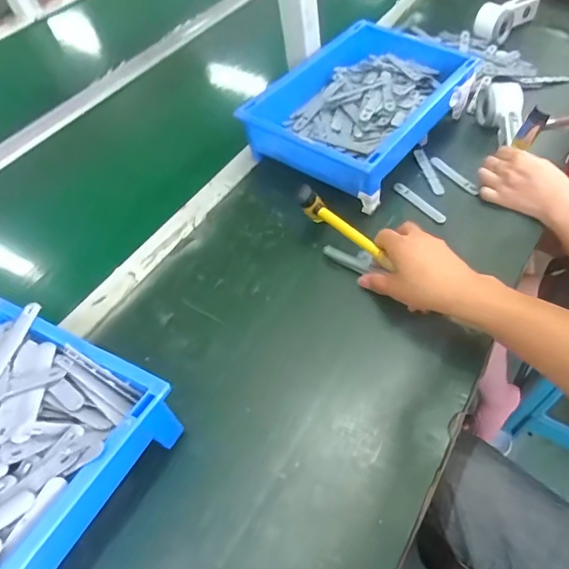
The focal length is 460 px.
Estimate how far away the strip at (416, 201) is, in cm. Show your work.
Edges: (394, 184), (445, 223)
True size ≈ 8.7 cm
Size in pixels = √((445 - 394)² + (223 - 184)²) = 64 px
Depth = focal length · true size / size in pixels = 460 · 8.7 / 64 = 62.5 cm
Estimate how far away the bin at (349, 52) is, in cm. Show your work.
Edges: (235, 114), (474, 60)
True size ≈ 36.5 cm
Size in pixels = √((474 - 235)² + (114 - 60)²) = 245 px
Depth = focal length · true size / size in pixels = 460 · 36.5 / 245 = 68.5 cm
